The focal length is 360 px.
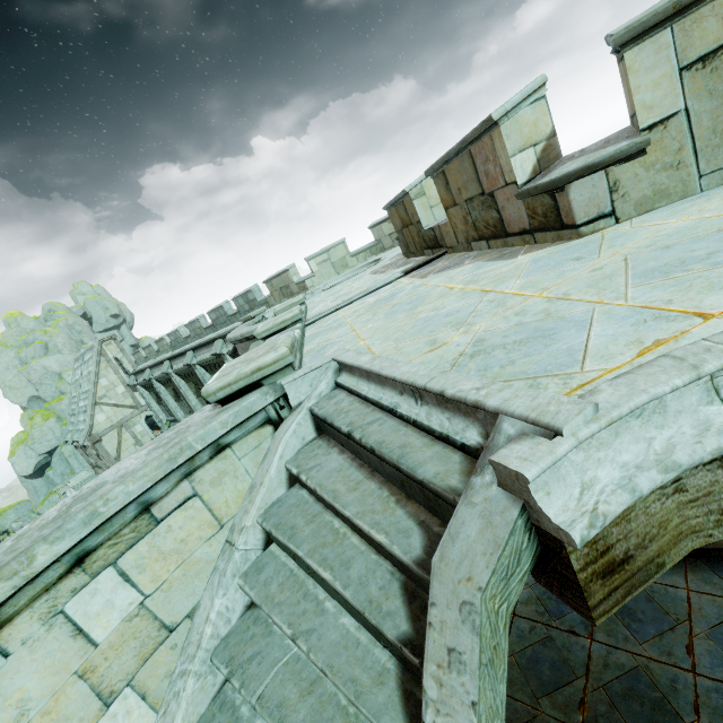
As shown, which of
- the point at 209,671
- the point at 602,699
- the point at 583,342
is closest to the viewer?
the point at 583,342

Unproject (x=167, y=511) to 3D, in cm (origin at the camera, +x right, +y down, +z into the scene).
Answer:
(-164, 127, 307)

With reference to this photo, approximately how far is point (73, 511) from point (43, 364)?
151ft

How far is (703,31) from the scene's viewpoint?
2.68 metres

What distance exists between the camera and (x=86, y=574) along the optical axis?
2645mm

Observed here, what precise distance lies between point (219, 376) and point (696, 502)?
134 inches

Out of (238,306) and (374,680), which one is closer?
(374,680)

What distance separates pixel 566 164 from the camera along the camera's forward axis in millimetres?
3527

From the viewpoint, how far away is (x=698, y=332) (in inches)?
57.2

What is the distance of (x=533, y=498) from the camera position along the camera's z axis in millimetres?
1158

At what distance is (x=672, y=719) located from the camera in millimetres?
3572

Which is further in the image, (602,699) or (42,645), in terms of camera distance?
(602,699)

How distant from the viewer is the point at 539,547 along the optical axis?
1.29 metres

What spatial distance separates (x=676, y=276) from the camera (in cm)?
196

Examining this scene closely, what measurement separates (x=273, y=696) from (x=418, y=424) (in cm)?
197

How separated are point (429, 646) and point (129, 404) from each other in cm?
3264

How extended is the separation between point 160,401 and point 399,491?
30.7m

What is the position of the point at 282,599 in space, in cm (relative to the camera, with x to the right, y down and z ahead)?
(-55, 168, 255)

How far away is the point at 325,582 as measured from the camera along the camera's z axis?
7.69ft

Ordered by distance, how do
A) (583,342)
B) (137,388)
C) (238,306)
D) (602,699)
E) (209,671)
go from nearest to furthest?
(583,342) < (209,671) < (602,699) < (238,306) < (137,388)

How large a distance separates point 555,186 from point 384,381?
8.73 ft

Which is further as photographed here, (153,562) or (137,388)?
(137,388)

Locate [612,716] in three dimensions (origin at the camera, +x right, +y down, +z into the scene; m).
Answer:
(2.62, 3.70, 3.77)
